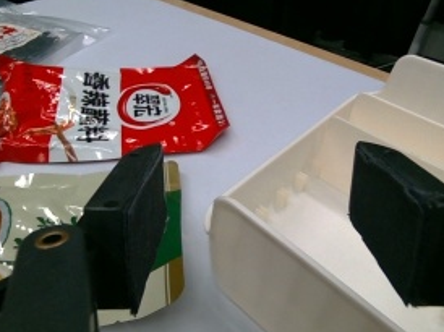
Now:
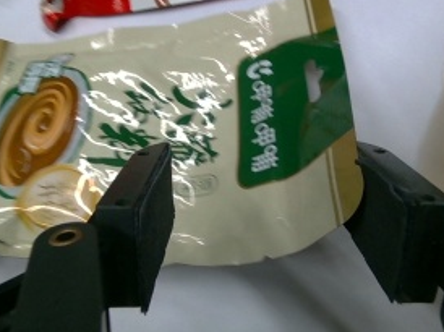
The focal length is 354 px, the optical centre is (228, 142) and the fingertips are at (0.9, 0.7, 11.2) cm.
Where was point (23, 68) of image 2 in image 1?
out of view
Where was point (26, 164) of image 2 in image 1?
out of view
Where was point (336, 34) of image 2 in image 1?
[180, 192]
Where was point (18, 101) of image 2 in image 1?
out of view
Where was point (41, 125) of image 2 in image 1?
out of view
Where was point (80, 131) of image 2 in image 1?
out of view
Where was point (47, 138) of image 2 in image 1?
out of view
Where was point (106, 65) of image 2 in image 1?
[24, 198]
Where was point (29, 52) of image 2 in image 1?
out of view
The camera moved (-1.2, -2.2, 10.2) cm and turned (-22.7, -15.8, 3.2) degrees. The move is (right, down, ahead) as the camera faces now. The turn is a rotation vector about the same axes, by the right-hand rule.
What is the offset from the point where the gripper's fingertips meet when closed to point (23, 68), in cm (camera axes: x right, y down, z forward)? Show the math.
In image 1: out of view, so can't triangulate
Estimated depth ≈ 17.6 cm
Right of the camera = (x − centre x) × depth / focal length = (23 − 228) × 17.6 / 354 = -10.2 cm
Down from the camera = (y − centre y) × depth / focal length = (68 − 142) × 17.6 / 354 = -3.7 cm
From the fingertips = (right, down, depth) − fingertips = (-10.2, -3.7, 17.6) − (0.9, 0.7, 11.2) = (-11.1, -4.4, 6.4) cm
Would the fingertips close on that exact spot? no
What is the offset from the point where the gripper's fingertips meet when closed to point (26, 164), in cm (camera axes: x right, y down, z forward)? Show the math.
In image 1: out of view, so can't triangulate
Estimated depth ≈ 13.8 cm
Right of the camera = (x − centre x) × depth / focal length = (26 − 228) × 13.8 / 354 = -7.9 cm
Down from the camera = (y − centre y) × depth / focal length = (164 − 142) × 13.8 / 354 = 0.9 cm
From the fingertips = (right, down, depth) − fingertips = (-7.9, 0.9, 13.8) − (0.9, 0.7, 11.2) = (-8.8, 0.2, 2.6) cm
Would the fingertips close on that exact spot? no
